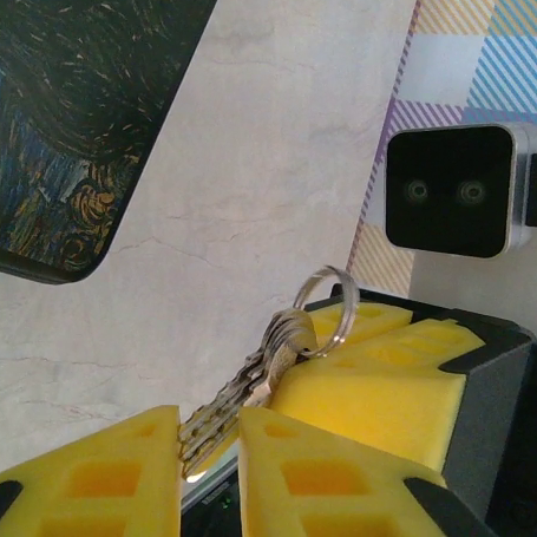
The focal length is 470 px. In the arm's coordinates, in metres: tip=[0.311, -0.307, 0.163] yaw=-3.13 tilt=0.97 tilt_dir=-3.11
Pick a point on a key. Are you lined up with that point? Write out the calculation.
Key: pixel (231, 401)
Where the gripper would land if it went straight down: (210, 430)
Gap right in the picture ≈ 0.005 m
Gap up in the picture ≈ 0.005 m
Picture right, in the arm's axes = (cos(yaw), sin(yaw)) = (cos(-3.13), sin(-3.13)) = (-1.000, -0.012)
Picture up, in the arm's axes = (-sin(yaw), cos(yaw)) = (0.012, -1.000)
Move = gap right × picture right + gap up × picture up = 0.005 × (-1.000, -0.012) + 0.005 × (0.012, -1.000) = (-0.005, -0.005) m
New position = tip + move = (0.311, -0.307) + (-0.005, -0.005) = (0.306, -0.312) m
Length of the move = √((-0.005)² + (-0.005)²) = 0.007 m
Lined up (within 0.02 m)? 0.007 < 0.02, so yes
